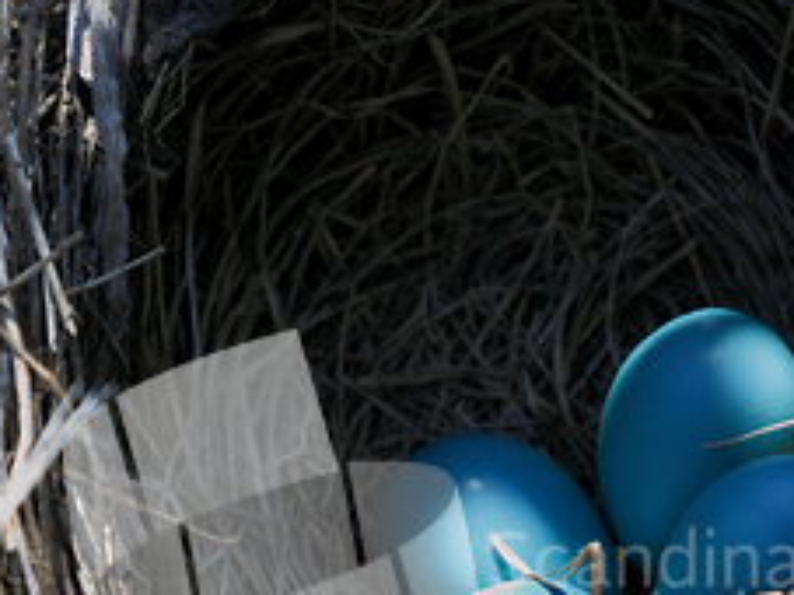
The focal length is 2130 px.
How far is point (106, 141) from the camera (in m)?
0.210
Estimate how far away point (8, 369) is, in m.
0.205
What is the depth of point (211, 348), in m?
0.231
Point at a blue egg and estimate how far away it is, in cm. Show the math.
Position in the image: (694, 418)
Edges: (610, 523), (767, 327)
Span in the image = sqrt((767 - 610)^2 + (523 - 327)^2) = 251 px
Actual span ≈ 2.6 cm
Depth = focal length * actual span / span in the image = 2130 * 2.6 / 251 = 22.1 cm
